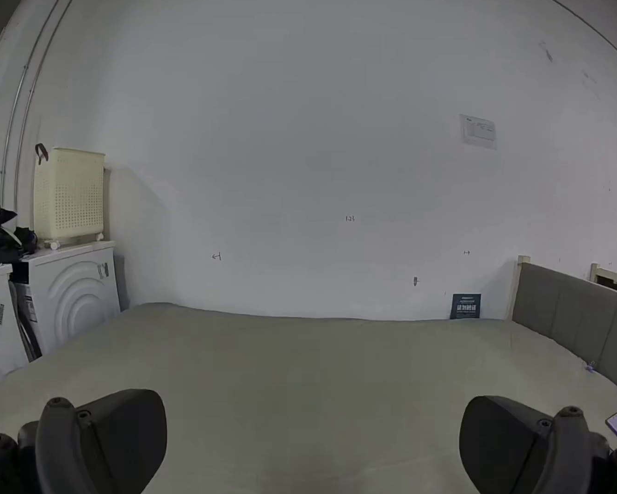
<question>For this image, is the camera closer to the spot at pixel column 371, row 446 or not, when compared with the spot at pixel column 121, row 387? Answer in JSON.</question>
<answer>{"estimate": true}</answer>
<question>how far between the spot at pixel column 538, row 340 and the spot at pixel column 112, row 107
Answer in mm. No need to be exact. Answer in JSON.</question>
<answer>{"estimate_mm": 2571}</answer>
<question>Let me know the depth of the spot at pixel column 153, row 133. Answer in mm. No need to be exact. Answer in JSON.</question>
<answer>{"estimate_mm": 1216}</answer>
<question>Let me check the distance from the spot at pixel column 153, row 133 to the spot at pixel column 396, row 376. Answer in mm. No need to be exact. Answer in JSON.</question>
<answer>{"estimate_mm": 1606}</answer>
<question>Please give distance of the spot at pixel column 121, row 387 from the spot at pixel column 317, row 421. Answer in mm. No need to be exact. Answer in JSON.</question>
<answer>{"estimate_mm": 548}</answer>
